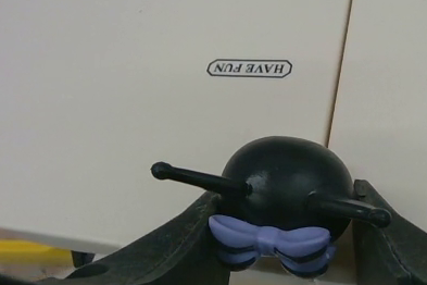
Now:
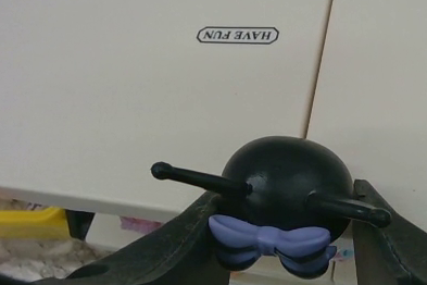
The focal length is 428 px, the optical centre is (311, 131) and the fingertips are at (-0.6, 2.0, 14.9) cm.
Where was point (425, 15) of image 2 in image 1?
out of view
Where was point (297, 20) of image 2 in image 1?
[311, 49]
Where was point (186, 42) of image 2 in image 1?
[195, 71]
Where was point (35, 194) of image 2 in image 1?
[39, 234]
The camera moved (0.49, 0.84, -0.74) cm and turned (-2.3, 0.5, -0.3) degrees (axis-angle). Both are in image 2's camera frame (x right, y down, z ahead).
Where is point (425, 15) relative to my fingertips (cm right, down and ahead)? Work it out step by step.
Match in image 1: out of view, so can't triangulate
Depth by eye: about 18.8 cm
Right of the camera = (x - centre x) * depth / focal length = (425 - 311) * 18.8 / 428 = 5.0 cm
Down from the camera = (y - centre y) * depth / focal length = (15 - 131) * 18.8 / 428 = -5.1 cm
Offset = (right, down, depth) - fingertips = (5.0, -5.1, 18.8) - (-0.6, 2.0, 14.9) = (5.6, -7.1, 3.9) cm
Between the fingers? no
